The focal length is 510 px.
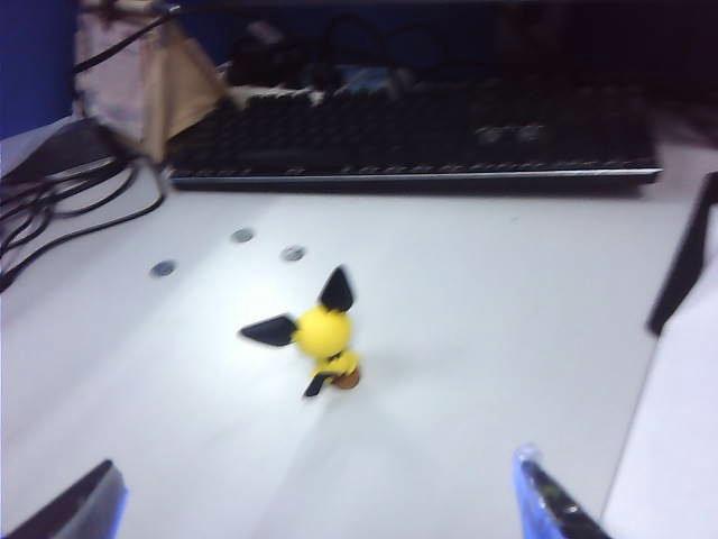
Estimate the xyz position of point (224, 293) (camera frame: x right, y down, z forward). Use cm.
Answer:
(-10.4, 1.9, 37.9)

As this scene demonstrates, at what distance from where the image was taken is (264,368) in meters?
0.319

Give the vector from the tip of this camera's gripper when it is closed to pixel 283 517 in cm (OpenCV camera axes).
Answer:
(-3.1, 8.3, 15.2)

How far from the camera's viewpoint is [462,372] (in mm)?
298

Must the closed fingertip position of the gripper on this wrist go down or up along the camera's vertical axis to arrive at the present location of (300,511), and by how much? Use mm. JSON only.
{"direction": "down", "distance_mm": 81}

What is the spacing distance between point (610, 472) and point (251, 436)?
18.4cm

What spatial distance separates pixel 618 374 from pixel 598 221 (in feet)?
0.473

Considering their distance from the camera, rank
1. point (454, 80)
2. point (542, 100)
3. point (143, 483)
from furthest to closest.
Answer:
point (454, 80) → point (542, 100) → point (143, 483)

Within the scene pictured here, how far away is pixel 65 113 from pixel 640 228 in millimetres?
655

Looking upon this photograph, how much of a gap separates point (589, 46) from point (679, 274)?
25.9cm

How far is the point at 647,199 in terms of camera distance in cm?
40.0

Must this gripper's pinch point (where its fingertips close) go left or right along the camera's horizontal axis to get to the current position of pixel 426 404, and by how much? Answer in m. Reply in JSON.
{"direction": "right", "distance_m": 0.043}

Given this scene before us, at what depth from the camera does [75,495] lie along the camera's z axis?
3.28 inches

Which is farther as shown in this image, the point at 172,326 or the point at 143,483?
the point at 172,326

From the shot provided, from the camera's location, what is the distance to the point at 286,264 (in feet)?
1.299

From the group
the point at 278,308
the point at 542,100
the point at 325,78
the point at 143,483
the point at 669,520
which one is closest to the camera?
the point at 669,520

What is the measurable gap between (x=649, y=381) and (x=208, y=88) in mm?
497

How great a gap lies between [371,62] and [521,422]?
454 mm

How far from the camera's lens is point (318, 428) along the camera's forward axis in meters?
0.282

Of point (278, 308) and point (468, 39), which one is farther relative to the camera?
point (468, 39)

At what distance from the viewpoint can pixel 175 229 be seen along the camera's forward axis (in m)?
0.454

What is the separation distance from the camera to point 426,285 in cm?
35.8

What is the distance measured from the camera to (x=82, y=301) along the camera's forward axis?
0.393m

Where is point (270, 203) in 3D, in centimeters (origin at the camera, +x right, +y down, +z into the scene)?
(-8.7, -5.9, 46.7)

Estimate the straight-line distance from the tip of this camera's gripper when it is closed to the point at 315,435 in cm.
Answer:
19.2

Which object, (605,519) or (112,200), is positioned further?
(112,200)

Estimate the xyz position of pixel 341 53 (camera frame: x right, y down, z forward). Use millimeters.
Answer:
(-27, -239, 572)
